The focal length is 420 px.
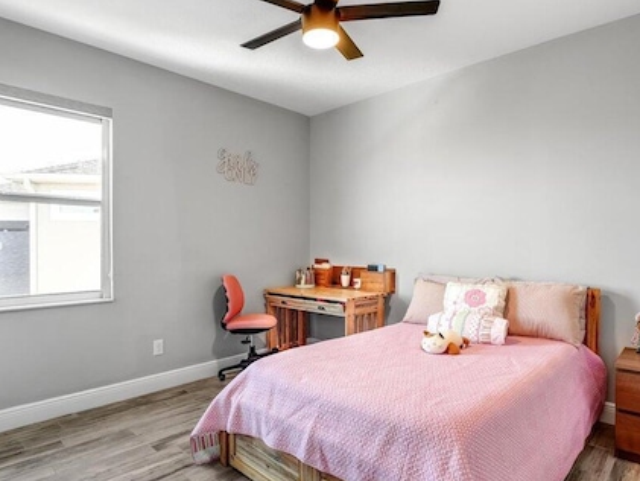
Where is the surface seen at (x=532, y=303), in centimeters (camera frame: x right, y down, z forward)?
(148, 44, 283)

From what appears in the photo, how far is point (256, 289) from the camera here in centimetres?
439

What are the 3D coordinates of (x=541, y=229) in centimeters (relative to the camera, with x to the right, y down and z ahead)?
(168, -8, 309)

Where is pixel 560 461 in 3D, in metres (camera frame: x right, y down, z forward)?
(1.12, 1.03, 1.89)

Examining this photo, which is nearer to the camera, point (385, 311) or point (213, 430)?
point (213, 430)

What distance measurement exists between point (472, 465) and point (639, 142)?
2457 mm

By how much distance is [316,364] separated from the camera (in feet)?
7.27

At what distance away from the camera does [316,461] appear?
70.2 inches

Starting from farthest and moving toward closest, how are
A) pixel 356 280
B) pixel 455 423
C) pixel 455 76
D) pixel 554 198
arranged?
1. pixel 356 280
2. pixel 455 76
3. pixel 554 198
4. pixel 455 423

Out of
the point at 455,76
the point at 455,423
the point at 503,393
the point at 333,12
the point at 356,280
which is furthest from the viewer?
the point at 356,280

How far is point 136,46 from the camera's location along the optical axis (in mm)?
3262

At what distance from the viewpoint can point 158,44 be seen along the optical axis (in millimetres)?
3226

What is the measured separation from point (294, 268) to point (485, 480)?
11.5ft

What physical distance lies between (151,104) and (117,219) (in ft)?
3.32

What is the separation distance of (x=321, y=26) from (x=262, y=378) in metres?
1.84

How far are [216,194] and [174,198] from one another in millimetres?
426

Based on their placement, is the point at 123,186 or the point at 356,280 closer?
the point at 123,186

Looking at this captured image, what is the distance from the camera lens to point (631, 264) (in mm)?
2672

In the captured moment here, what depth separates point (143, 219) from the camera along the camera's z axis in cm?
354

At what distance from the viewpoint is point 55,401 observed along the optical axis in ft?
10.0

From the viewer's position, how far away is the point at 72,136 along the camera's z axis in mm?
3264

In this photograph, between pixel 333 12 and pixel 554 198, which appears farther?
pixel 554 198

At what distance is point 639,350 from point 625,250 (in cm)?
65
